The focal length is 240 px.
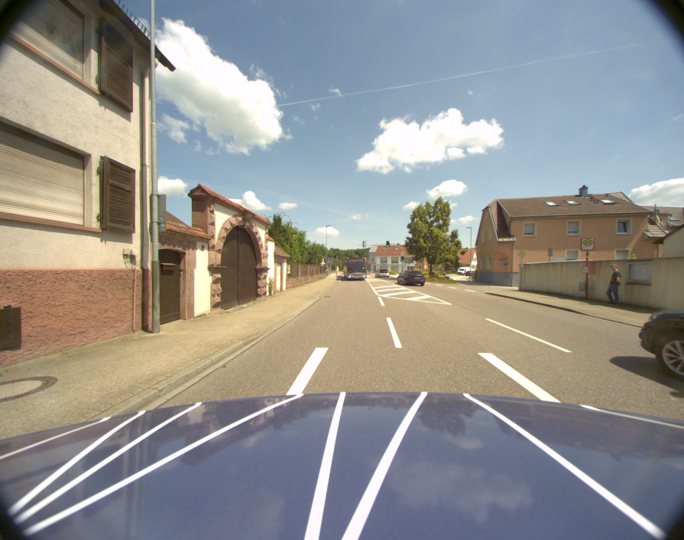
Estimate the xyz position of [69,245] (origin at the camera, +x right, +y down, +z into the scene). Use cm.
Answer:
(-479, -47, 420)

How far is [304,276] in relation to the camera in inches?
834

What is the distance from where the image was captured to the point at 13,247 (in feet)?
11.6

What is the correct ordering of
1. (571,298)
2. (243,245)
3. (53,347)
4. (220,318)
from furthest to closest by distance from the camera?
(571,298), (243,245), (220,318), (53,347)

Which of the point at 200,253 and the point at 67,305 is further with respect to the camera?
the point at 200,253

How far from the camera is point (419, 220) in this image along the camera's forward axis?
32.1 m

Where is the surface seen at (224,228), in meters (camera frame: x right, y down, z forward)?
(-4.38, -1.63, 8.81)

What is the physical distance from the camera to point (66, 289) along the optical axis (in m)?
4.12

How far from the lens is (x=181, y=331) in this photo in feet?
21.0

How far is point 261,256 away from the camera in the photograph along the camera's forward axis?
12220mm

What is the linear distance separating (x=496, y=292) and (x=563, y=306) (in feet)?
21.9

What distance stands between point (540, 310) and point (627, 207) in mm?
23553

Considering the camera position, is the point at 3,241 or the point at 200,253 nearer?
the point at 3,241

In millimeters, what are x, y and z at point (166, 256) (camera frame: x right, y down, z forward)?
(-4797, -443, 6501)

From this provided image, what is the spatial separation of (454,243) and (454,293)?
15680 mm

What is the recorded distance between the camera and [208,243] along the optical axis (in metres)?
7.66

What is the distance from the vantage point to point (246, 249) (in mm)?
11302

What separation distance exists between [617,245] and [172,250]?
33758mm

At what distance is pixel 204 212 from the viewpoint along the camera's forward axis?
7.86 metres

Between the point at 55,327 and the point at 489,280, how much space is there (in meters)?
31.7

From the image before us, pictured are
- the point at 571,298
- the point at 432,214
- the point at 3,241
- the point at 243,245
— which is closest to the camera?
the point at 3,241

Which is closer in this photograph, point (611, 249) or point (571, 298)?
point (571, 298)

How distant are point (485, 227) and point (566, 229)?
7.25 meters
